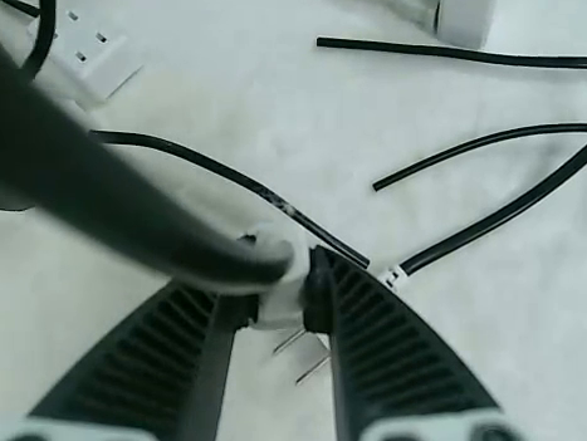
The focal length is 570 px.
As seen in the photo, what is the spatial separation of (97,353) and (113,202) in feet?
0.16

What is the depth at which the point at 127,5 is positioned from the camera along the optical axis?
28.3 centimetres

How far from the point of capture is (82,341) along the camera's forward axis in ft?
0.72

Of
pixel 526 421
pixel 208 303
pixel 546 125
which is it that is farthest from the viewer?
pixel 546 125

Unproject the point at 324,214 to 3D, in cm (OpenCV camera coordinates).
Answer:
(1.2, -0.2, 22.0)

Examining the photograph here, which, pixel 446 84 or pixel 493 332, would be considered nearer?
pixel 493 332

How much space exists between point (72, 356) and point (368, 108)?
0.493ft

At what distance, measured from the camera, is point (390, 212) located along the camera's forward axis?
215 mm

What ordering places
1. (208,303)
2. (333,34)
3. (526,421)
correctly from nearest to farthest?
1. (208,303)
2. (526,421)
3. (333,34)

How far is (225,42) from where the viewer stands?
10.29 inches

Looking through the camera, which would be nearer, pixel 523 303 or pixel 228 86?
pixel 523 303

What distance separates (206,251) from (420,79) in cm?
18.0

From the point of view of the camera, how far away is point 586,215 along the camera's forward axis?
20.2 centimetres

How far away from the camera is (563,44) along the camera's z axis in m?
0.23

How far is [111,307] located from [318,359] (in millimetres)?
83

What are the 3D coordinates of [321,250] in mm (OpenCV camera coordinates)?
(6, 7, 132)

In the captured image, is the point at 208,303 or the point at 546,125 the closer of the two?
the point at 208,303

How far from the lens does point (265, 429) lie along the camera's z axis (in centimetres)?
19.7

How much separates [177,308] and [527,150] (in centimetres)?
15.9

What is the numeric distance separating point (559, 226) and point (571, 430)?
6.6 centimetres

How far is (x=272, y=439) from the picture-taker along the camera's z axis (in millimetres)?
195

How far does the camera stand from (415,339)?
3.99 inches

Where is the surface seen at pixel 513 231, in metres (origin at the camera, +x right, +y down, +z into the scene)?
(0.078, 0.004, 0.204)
